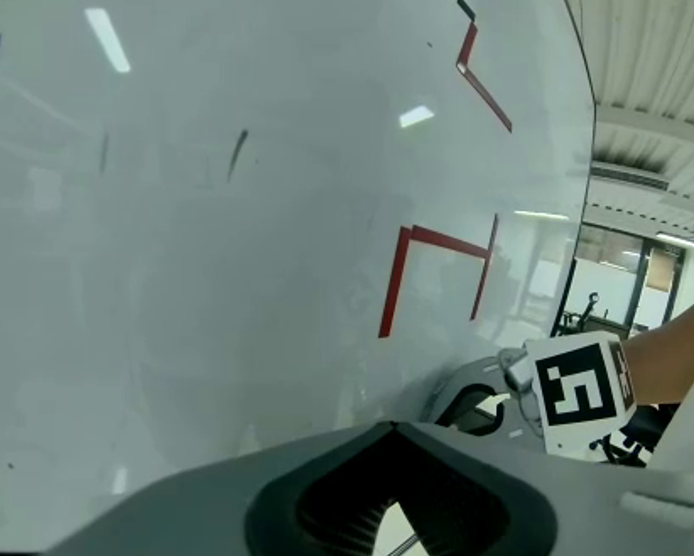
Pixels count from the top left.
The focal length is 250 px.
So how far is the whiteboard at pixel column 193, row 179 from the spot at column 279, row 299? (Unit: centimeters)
About 7 centimeters.
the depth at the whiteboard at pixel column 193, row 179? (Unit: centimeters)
About 10 centimeters.
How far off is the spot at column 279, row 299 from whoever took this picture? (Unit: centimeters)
About 13 centimeters.
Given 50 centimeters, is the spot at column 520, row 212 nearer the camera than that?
Yep.
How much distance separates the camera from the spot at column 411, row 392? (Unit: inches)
About 9 inches.
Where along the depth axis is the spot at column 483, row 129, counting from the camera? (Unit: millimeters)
About 198 millimeters.
